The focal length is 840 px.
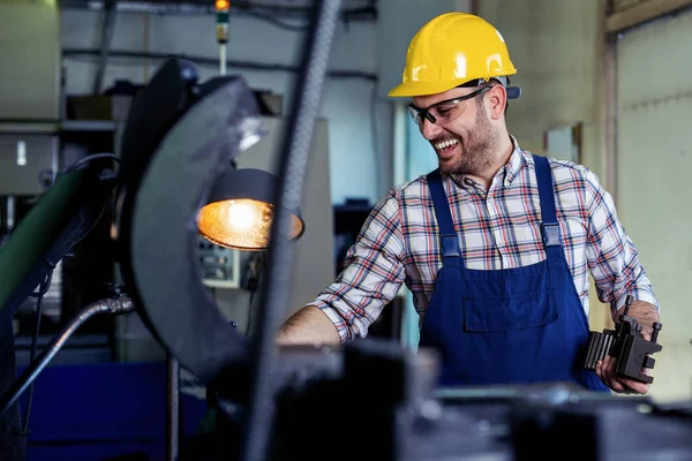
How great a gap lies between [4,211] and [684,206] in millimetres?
2431

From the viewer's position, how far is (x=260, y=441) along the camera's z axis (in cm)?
53

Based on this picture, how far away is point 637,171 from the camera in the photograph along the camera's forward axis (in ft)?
8.73

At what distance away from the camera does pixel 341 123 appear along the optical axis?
5145 millimetres

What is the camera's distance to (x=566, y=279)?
1.72 meters

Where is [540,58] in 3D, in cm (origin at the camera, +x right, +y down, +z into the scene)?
(74, -66, 320)

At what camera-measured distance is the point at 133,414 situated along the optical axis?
2.35 metres

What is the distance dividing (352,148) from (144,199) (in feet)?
14.9

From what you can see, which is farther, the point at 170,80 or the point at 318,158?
the point at 318,158

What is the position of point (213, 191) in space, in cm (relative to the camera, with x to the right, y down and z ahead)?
(-16, -5, 102)

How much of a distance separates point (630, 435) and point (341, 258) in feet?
12.3

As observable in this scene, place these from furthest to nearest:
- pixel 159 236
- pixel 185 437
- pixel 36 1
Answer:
pixel 36 1 > pixel 185 437 > pixel 159 236

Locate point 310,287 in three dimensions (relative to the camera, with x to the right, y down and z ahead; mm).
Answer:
(-138, 225, 3291)

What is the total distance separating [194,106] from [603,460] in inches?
15.3

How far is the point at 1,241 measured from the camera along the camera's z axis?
318 cm

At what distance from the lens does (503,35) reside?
336 centimetres

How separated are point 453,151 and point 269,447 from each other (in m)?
1.30

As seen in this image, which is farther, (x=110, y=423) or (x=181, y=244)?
(x=110, y=423)

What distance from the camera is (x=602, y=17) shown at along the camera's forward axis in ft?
9.11

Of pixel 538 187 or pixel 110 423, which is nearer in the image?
pixel 538 187

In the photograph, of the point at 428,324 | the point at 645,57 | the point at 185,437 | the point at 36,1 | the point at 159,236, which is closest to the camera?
the point at 159,236

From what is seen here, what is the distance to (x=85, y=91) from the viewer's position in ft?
15.6

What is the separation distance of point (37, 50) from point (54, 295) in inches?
36.9
